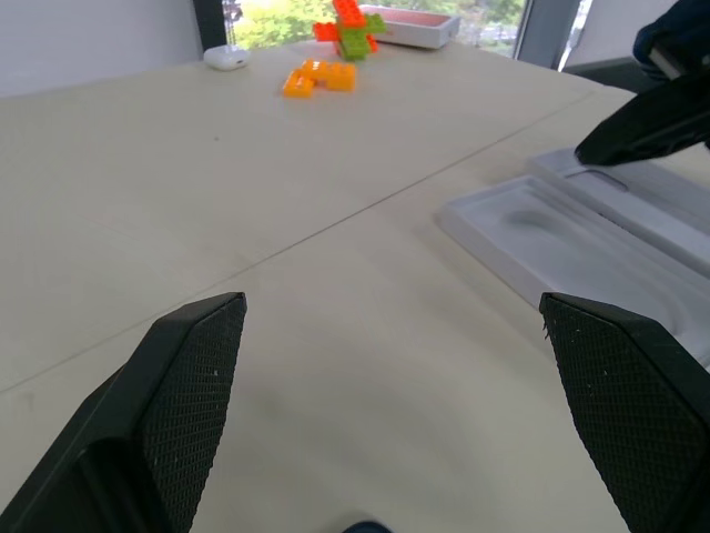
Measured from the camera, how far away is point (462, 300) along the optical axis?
9.74 inches

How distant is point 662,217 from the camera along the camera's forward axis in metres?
0.323

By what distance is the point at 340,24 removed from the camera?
1.820ft

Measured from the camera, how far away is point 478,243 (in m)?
0.280

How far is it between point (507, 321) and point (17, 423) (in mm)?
233

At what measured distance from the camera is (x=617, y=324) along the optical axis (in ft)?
0.249

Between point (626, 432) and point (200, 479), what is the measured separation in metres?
0.071

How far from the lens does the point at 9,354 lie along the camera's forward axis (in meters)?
0.204

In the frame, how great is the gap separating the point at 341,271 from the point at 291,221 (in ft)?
0.195

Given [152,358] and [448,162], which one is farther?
[448,162]

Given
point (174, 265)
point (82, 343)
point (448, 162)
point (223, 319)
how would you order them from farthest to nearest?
point (448, 162), point (174, 265), point (82, 343), point (223, 319)

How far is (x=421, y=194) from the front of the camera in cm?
32.9

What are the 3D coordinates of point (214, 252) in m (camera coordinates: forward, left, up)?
(0.267, 0.086, 0.011)

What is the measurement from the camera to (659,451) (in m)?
0.064

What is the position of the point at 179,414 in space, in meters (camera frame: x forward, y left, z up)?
(0.066, 0.027, -0.022)

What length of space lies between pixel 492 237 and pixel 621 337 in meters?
0.227

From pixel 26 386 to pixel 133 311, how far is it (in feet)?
0.183

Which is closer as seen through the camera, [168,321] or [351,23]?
[168,321]

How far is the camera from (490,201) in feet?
1.076

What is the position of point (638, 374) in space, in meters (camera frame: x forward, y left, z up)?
(0.069, -0.045, -0.016)

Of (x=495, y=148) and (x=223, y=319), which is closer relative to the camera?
(x=223, y=319)

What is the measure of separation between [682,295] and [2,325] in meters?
0.373

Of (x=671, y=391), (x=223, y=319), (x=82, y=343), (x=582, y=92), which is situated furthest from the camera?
(x=582, y=92)
